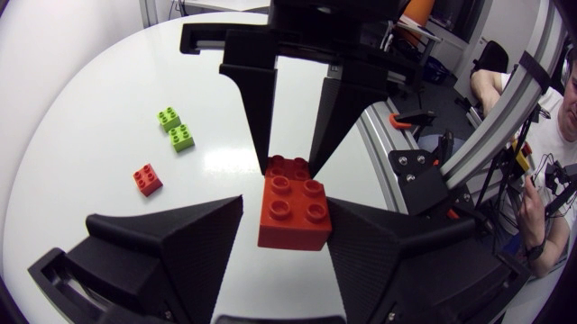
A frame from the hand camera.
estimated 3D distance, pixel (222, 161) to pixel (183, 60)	33 cm.
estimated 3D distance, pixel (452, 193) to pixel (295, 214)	21 cm.
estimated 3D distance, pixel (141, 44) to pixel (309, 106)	61 cm.
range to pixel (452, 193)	17 cm.
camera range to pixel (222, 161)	28 cm.
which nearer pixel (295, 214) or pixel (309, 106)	Pixel (295, 214).
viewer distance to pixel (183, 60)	44 cm.
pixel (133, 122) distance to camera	31 cm.
